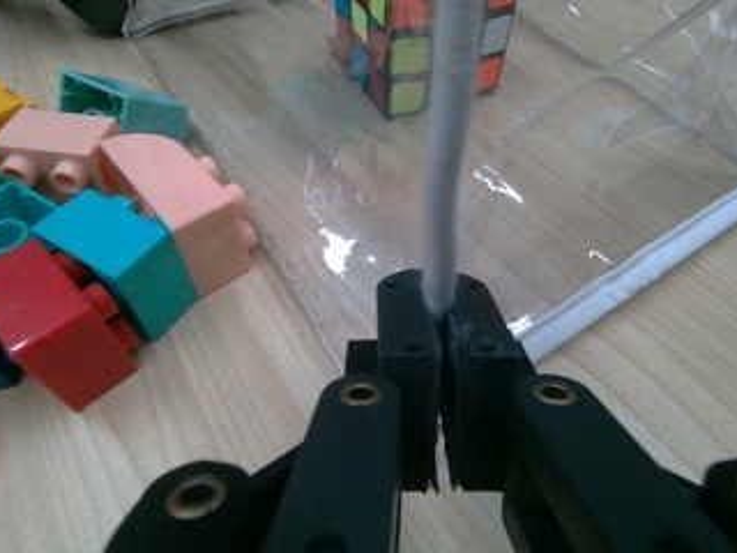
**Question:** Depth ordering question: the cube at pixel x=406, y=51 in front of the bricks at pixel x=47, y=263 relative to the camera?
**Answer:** no

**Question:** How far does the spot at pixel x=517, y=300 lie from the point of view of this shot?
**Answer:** 16.0cm

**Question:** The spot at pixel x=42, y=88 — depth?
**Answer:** 22.8cm

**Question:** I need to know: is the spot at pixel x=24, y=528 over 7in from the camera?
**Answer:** no

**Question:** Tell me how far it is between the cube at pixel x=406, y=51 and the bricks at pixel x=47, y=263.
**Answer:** 14.2cm

